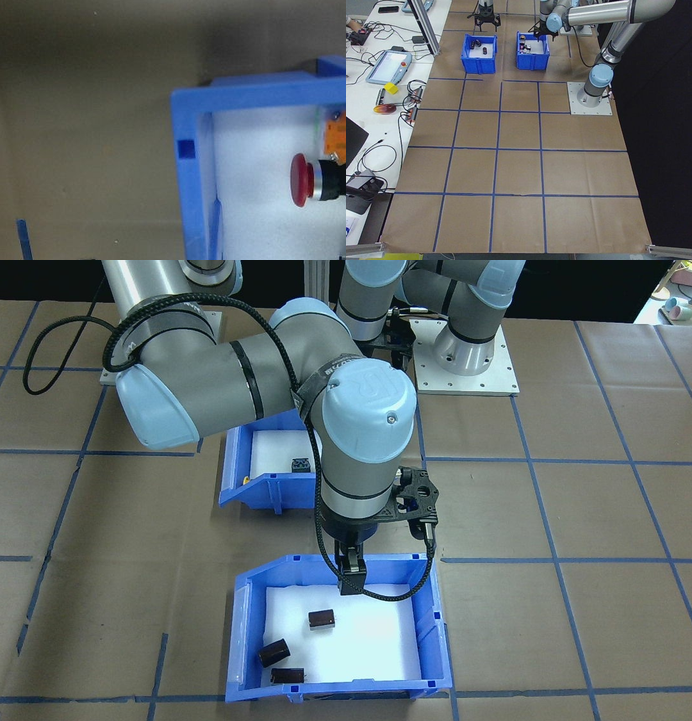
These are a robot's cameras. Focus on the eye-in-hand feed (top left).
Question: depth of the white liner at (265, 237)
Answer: ~11.6 inches

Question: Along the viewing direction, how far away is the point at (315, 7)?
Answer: ~11.0 inches

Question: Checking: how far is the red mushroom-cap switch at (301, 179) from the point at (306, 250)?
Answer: ~3.1 inches

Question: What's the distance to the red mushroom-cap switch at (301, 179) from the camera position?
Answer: ~9.7 inches

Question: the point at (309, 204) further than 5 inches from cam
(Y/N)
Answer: Y

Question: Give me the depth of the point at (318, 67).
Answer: ~11.0 inches

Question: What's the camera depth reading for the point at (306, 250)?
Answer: ~11.5 inches

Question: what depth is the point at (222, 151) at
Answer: ~11.2 inches

